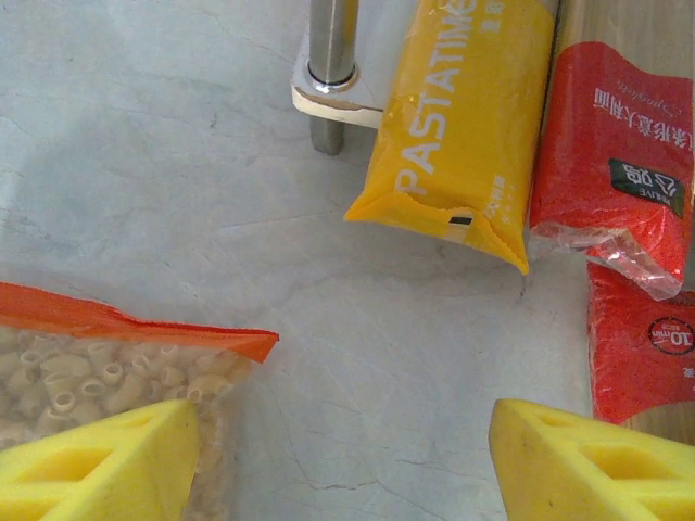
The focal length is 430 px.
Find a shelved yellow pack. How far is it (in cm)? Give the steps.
Position in the image: (462, 119)
Edges: (389, 91), (538, 136)
Apparent span = √((538 − 389)² + (136 − 91)²) = 156 px
Physical span ≈ 7.6 cm
Distance from the camera = focal length × physical span / apparent span = 430 × 7.6 / 156 = 20.9 cm
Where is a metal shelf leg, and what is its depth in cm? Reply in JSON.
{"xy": [329, 54], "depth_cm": 21.6}
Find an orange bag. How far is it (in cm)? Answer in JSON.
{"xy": [109, 358], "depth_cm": 19.9}
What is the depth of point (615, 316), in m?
0.234
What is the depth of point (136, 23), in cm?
32.5
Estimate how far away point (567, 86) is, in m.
0.206
